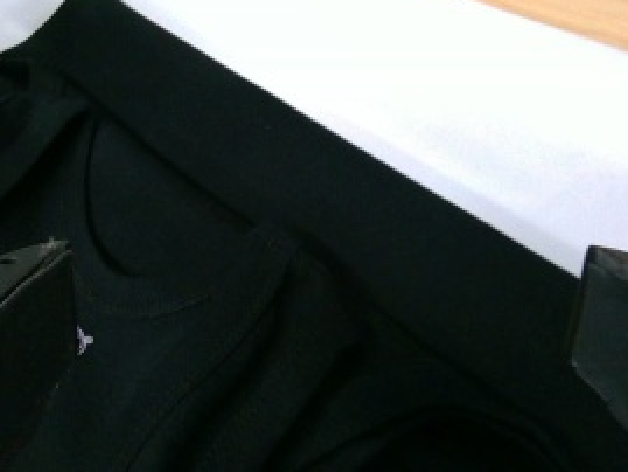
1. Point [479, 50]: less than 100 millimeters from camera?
no
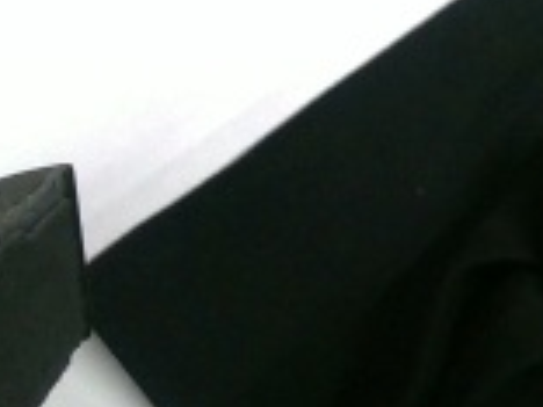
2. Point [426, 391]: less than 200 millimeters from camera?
yes
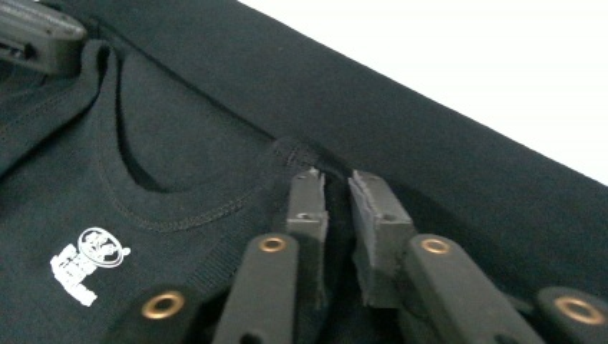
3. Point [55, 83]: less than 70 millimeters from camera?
no
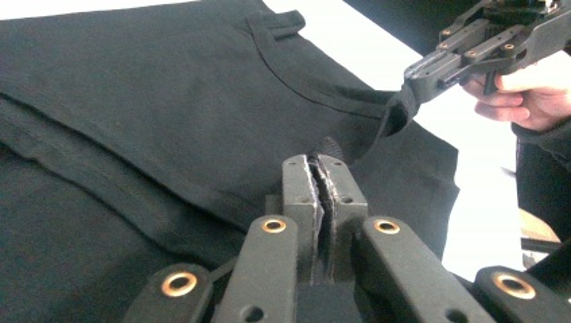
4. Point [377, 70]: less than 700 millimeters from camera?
yes
